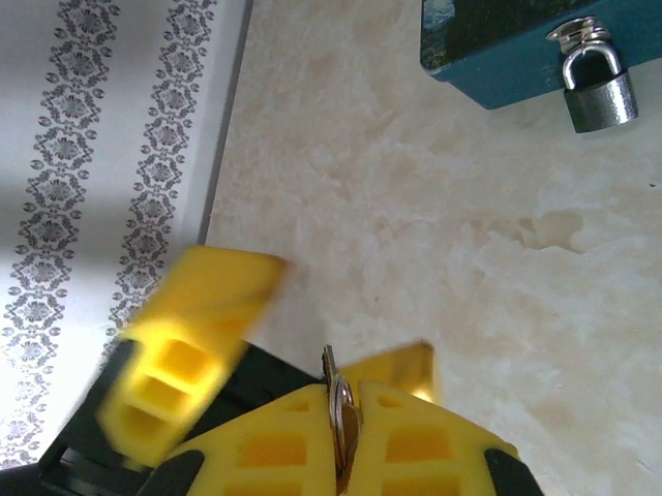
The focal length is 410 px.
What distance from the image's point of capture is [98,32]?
57.1cm

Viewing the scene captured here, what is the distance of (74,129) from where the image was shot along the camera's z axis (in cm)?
57.4

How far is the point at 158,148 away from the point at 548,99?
569mm

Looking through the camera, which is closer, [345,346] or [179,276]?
[179,276]

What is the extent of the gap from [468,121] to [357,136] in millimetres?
126

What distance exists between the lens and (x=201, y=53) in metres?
0.664

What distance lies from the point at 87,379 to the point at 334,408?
703mm

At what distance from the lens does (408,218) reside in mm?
351

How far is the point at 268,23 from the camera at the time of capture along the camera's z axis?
0.589m

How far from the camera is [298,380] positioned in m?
0.168

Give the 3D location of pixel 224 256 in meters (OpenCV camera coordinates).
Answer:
(-0.027, 0.001, 0.103)

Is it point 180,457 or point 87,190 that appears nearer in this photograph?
point 180,457

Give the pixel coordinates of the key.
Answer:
(331,364)

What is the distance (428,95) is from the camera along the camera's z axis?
1.153 ft

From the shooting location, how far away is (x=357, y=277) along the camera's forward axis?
0.389 m

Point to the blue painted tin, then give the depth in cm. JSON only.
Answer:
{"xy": [486, 62], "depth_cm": 24.1}

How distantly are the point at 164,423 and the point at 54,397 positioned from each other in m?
0.659

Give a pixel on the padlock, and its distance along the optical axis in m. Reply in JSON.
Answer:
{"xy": [596, 91], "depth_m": 0.227}

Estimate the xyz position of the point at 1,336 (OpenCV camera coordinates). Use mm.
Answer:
(-457, 116, 557)

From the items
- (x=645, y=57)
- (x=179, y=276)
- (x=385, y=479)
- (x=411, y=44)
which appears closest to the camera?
(x=385, y=479)
